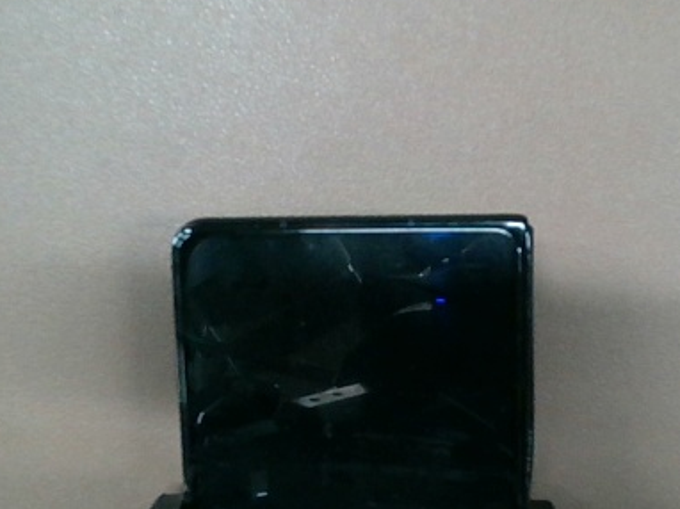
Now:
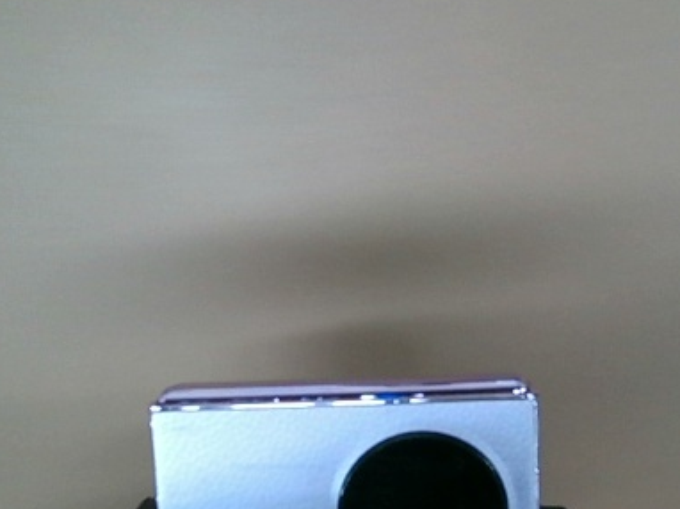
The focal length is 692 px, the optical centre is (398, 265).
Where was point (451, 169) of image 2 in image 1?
out of view
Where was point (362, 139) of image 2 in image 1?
out of view
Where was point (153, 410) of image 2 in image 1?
moved
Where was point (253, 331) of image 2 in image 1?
out of view
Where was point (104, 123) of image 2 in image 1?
out of view
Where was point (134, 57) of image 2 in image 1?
out of view
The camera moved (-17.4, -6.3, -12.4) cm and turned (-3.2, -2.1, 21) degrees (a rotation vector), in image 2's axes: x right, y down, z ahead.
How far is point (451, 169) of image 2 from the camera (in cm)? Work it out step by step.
In image 1: out of view, so can't triangulate
Depth ≈ 25.2 cm
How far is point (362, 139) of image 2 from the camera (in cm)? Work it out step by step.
In image 1: out of view, so can't triangulate
Depth ≈ 24.7 cm
